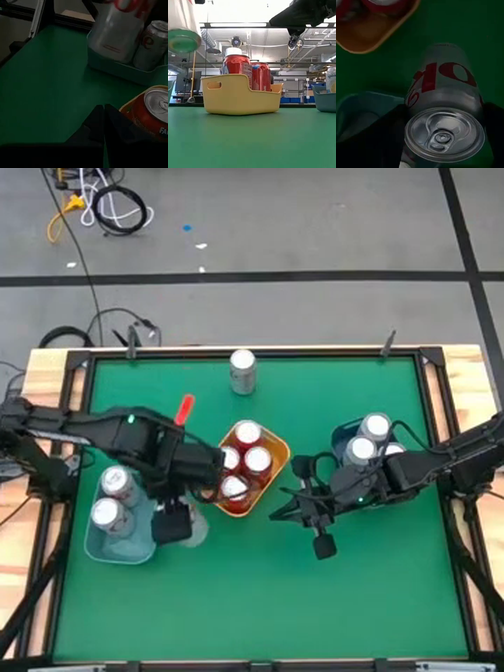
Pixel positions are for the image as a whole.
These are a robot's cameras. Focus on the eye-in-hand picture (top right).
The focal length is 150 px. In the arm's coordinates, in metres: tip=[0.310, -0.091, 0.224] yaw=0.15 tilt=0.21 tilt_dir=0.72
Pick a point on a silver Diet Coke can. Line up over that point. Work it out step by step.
Silver Diet Coke can: pixel (443, 111)
Spot straight below the gripper: (441, 111)
Error right in the image ≈ -0.002 m
Error up in the image ≈ 0.005 m
Image right, in the arm's axes = (cos(yaw), sin(yaw)) = (cos(0.15), sin(0.15)) = (0.989, 0.149)
Image up, in the arm's axes = (-sin(yaw), cos(yaw)) = (-0.149, 0.989)
Move = error right × image right + error up × image up = -0.002 × (0.989, 0.149) + 0.005 × (-0.149, 0.989) = (-0.003, 0.005) m
Goal = tip + move = (0.310, -0.091) + (-0.003, 0.005) = (0.307, -0.086) m
Distance to move = √((-0.003)² + 0.005²) = 0.006 m
Lined up already (within 0.02 m)? 0.006 < 0.02, so yes
